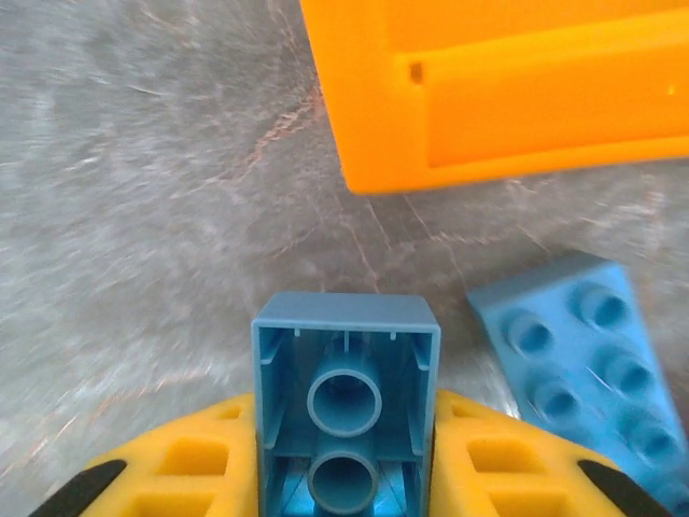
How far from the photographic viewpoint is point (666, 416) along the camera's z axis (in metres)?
0.094

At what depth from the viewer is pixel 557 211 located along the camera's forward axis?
10.8cm

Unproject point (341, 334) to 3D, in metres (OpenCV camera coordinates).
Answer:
(-0.001, 0.016, 0.087)

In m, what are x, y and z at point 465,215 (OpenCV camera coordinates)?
(0.030, -0.010, 0.110)

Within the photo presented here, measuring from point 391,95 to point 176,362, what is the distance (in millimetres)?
100

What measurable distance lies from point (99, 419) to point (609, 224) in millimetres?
156

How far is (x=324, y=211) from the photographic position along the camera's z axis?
0.371 ft

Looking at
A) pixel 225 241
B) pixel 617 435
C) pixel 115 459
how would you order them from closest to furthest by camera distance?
1. pixel 115 459
2. pixel 617 435
3. pixel 225 241

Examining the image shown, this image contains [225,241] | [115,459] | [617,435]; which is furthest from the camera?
[225,241]

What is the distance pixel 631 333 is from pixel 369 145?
0.072 m

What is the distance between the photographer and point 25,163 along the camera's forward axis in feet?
0.389

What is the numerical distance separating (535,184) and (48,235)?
0.136 meters

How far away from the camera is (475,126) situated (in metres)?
0.069

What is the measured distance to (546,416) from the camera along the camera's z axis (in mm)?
93

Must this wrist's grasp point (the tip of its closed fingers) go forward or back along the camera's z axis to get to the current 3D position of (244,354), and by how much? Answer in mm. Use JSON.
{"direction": "forward", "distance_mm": 27}

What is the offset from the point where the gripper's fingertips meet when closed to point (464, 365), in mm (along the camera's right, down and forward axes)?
(31, -5, 22)

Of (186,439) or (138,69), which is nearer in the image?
(186,439)

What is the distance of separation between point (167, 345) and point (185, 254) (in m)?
0.028

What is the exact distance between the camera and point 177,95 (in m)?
0.112

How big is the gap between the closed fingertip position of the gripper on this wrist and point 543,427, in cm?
4.4

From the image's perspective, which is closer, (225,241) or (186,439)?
(186,439)

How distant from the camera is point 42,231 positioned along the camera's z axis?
0.121 meters

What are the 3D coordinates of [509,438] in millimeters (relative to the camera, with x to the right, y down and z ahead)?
(27, 31, 69)

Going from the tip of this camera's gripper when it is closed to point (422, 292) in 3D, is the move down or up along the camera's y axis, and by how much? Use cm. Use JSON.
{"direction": "up", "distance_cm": 2.5}

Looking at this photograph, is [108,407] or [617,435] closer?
[617,435]

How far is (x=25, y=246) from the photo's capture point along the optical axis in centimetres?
12.2

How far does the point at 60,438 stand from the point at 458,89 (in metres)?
0.150
